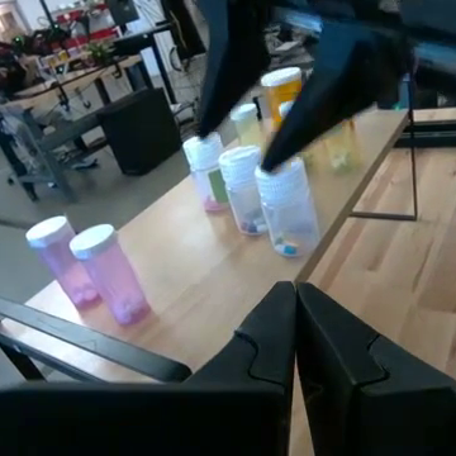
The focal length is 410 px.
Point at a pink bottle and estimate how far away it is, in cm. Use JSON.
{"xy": [99, 253], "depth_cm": 23.3}
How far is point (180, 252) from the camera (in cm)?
31.6
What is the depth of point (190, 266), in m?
0.30
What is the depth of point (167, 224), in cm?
36.0
